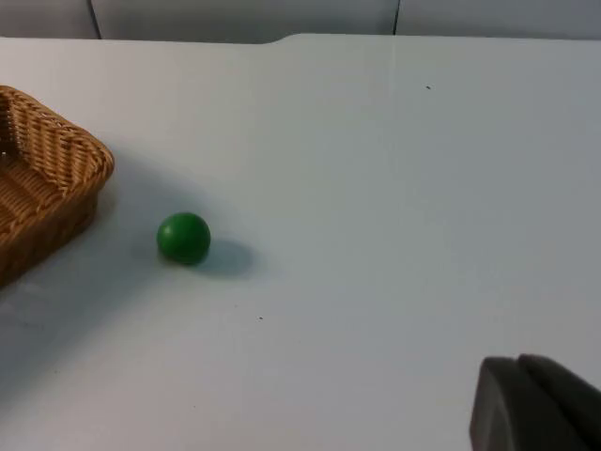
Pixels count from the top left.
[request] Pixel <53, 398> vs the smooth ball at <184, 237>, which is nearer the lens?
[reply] pixel <53, 398>
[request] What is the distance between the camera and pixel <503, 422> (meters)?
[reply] 0.10
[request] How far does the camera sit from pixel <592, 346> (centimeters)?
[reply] 45
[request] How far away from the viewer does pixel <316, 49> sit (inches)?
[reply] 29
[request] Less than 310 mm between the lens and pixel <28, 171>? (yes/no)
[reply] No
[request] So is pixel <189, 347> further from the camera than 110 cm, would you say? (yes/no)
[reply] No
